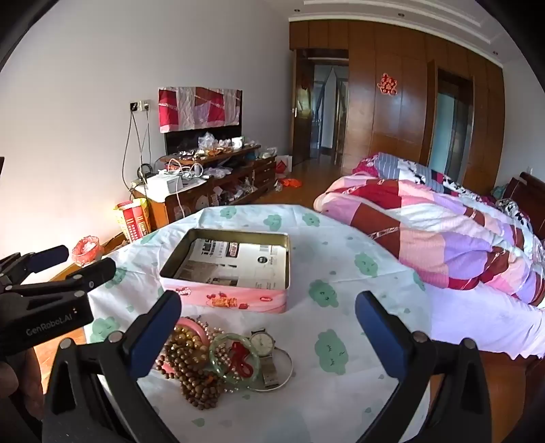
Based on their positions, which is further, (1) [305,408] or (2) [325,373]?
(2) [325,373]

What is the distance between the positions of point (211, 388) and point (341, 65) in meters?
4.197

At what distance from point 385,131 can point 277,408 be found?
3.187 metres

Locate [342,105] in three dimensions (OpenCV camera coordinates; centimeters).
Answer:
(158.0, -259.8, 351.4)

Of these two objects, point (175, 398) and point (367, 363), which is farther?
point (367, 363)

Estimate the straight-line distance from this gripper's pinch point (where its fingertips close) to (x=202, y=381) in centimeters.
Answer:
15.0

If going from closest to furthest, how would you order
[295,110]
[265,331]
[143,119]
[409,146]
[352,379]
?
[352,379] → [265,331] → [143,119] → [409,146] → [295,110]

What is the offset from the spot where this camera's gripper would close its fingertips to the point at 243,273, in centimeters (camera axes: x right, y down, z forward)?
(-4.0, 3.5, 22.7)

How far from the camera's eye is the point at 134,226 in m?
1.222

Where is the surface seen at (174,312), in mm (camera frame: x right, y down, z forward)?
(-47, 41, 95)

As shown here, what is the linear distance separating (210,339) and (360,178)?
41.98 inches

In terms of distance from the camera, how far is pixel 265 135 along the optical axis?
2534 millimetres

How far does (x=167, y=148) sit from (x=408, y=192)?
1.582 meters

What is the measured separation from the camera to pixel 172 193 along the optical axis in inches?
45.61

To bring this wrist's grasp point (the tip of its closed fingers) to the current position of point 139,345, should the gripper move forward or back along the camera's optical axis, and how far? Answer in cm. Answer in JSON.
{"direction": "back", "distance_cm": 6.7}

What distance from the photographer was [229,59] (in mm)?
1585

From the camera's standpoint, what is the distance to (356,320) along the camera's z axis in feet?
0.872

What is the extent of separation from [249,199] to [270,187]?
1.338ft

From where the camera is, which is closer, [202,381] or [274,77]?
[202,381]

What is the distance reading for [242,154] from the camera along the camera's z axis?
1.874m

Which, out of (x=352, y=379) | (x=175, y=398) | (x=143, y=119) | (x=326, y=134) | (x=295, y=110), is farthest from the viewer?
(x=326, y=134)

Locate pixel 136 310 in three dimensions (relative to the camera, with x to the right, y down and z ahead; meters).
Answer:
(-0.198, 0.120, 0.259)

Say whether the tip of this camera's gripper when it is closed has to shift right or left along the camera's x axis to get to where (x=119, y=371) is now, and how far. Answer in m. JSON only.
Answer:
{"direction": "left", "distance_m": 0.050}

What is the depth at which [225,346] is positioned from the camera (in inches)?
9.23

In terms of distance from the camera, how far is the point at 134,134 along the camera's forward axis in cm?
118.1

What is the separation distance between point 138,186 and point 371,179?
150.5cm

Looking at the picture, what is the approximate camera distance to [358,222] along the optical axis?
630mm
